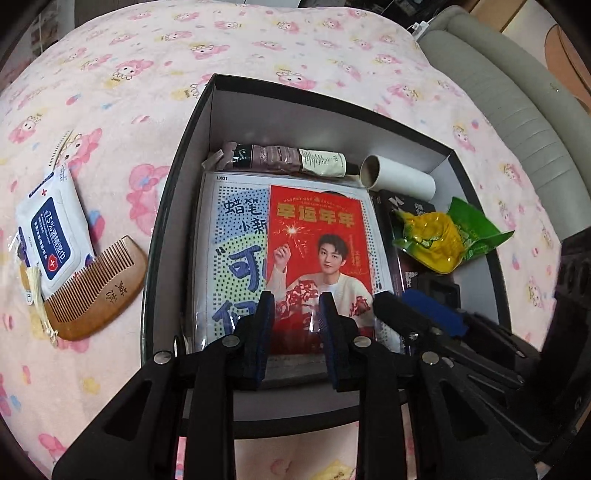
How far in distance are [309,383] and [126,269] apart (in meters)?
0.171

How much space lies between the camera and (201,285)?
0.486 ft

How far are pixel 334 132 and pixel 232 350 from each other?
0.213 m

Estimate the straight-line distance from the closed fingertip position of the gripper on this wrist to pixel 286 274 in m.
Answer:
0.039

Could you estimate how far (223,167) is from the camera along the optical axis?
19.1 centimetres

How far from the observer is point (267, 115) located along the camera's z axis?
0.615 feet

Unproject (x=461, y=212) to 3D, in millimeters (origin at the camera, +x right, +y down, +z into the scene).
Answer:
(200, -34, 218)

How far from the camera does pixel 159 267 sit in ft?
0.295

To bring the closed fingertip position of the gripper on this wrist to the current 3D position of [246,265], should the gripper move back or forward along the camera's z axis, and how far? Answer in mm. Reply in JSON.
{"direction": "forward", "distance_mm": 33}

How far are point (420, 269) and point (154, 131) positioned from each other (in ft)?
1.100

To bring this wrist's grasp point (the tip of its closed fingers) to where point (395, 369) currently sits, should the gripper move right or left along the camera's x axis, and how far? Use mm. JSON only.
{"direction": "right", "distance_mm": 33}

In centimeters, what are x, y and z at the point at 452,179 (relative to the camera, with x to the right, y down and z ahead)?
(20.7, -8.0, 23.7)

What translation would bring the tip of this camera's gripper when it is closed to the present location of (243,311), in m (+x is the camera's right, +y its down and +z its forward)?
(-0.035, 0.014, 0.020)

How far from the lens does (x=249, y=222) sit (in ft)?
0.583

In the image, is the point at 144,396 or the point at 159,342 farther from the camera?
the point at 159,342

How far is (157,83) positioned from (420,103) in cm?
55.5

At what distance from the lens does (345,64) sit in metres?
0.436

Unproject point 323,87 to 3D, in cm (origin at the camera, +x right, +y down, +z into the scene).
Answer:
(5.3, -28.2, 34.5)

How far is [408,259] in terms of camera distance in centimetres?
20.7

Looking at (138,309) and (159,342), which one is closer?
(159,342)

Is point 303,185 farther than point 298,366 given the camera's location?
Yes

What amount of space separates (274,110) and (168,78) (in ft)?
0.787

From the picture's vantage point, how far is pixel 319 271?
176 mm

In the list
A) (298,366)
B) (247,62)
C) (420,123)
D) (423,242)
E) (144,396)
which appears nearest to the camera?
(144,396)

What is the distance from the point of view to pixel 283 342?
147mm

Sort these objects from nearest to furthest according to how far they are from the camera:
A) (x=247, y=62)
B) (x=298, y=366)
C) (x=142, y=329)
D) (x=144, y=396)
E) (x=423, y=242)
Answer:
1. (x=144, y=396)
2. (x=142, y=329)
3. (x=298, y=366)
4. (x=423, y=242)
5. (x=247, y=62)

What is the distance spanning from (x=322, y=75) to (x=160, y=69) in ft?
1.028
